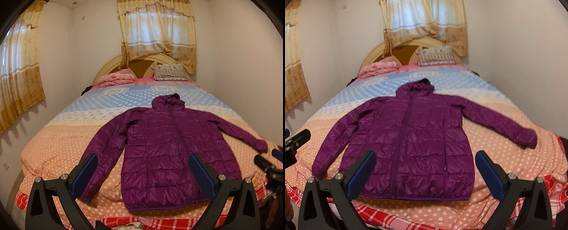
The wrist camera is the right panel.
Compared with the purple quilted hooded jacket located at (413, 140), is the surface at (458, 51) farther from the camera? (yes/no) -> Yes
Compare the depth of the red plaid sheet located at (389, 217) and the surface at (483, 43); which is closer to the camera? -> red plaid sheet located at (389, 217)
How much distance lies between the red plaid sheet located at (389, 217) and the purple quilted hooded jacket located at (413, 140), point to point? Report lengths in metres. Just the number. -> 0.243
